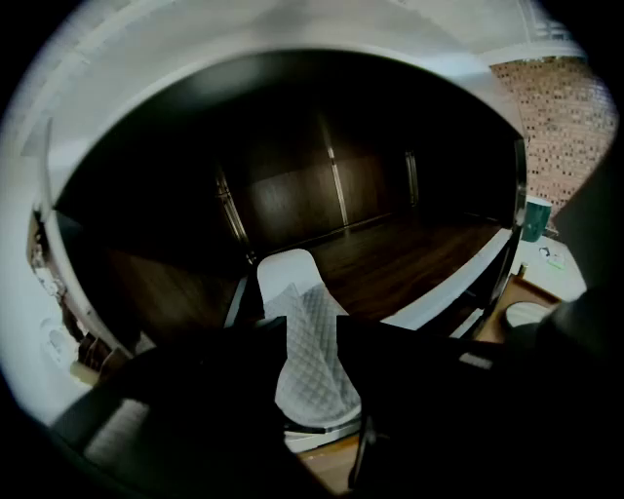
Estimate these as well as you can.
Any idea how far the point at [388, 244] is from the point at [334, 209] (centimeters)? Answer in JSON.
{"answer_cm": 23}
Length of the straight line joining the point at [267, 268] and the point at [344, 194] (centimeters)? Answer in JSON.
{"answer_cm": 37}
Could you check if the point at [365, 160] is closer to the camera than 29 cm? Answer in JSON.
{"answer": false}
